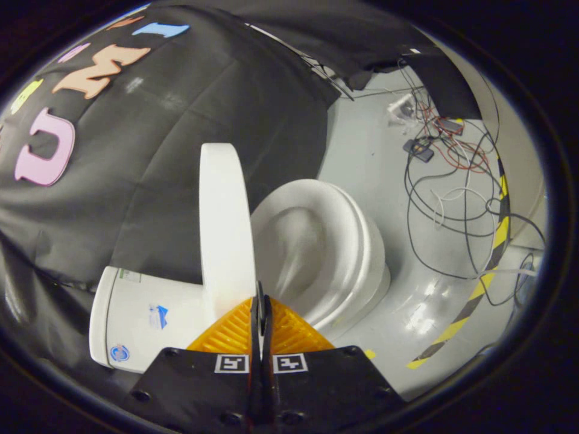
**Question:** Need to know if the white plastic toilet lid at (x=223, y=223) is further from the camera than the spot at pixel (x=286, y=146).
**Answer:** No.

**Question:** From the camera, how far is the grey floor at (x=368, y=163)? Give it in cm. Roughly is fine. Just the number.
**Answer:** 77

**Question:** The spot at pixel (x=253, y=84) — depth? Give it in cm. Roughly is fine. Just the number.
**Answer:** 61

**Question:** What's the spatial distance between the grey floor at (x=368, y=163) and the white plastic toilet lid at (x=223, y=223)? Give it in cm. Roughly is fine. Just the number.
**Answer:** 79

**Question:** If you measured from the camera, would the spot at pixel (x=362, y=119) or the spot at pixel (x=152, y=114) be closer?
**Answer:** spot at pixel (x=152, y=114)

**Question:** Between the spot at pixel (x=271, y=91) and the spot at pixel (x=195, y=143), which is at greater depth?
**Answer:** spot at pixel (x=271, y=91)

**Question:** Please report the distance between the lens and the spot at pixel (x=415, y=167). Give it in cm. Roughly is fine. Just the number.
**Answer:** 61

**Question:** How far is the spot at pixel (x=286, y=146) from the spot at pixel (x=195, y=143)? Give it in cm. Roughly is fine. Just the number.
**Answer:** 37

